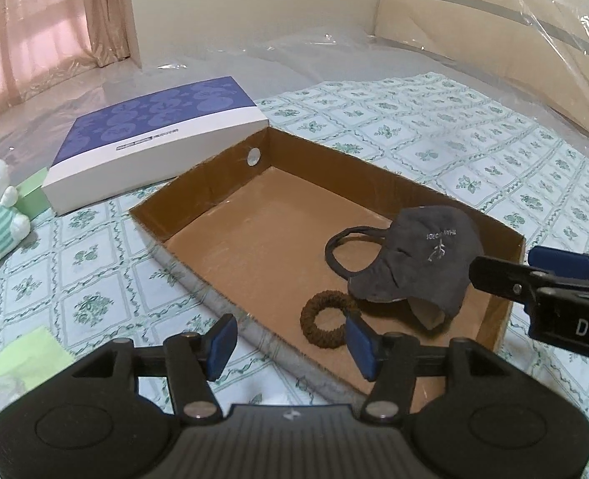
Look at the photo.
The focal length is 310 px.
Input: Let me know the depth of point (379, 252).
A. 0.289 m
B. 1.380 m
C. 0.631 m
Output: A. 0.289 m
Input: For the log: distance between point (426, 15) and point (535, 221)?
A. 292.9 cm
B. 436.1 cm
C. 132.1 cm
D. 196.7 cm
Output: C. 132.1 cm
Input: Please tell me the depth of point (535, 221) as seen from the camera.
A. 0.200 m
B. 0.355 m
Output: B. 0.355 m
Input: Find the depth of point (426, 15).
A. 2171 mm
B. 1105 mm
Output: B. 1105 mm
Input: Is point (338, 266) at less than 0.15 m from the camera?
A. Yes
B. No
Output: B. No
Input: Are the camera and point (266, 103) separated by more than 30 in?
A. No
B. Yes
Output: A. No
